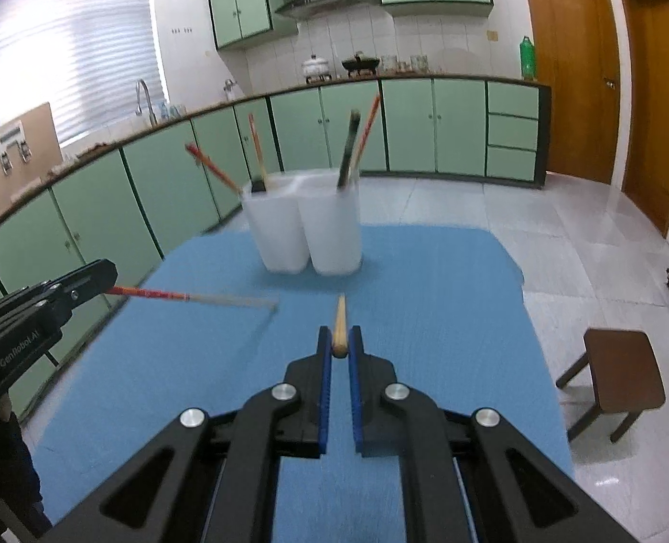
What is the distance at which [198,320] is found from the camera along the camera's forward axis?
357mm

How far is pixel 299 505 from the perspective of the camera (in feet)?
0.56

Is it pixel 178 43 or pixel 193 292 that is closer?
pixel 193 292

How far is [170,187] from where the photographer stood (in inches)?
55.16

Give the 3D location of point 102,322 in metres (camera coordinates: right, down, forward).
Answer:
(-1.160, 0.260, 1.110)

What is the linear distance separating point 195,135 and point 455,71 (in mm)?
1981

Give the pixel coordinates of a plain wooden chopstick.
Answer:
(340, 317)

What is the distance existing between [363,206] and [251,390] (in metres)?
1.59

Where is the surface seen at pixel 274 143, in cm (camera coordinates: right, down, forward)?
(-50.2, -105.2, 222.5)

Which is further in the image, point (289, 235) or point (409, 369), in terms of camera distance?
point (289, 235)

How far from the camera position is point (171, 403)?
10.01 inches

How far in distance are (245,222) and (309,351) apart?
1631 mm

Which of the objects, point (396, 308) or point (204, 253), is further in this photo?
point (204, 253)

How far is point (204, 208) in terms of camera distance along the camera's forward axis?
1653 millimetres

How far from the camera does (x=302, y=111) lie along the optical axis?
2008 millimetres

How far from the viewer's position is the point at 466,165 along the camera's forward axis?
5.922ft

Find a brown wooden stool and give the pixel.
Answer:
[620, 372]

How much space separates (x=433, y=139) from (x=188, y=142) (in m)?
1.58

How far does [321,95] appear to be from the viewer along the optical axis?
1.88 metres
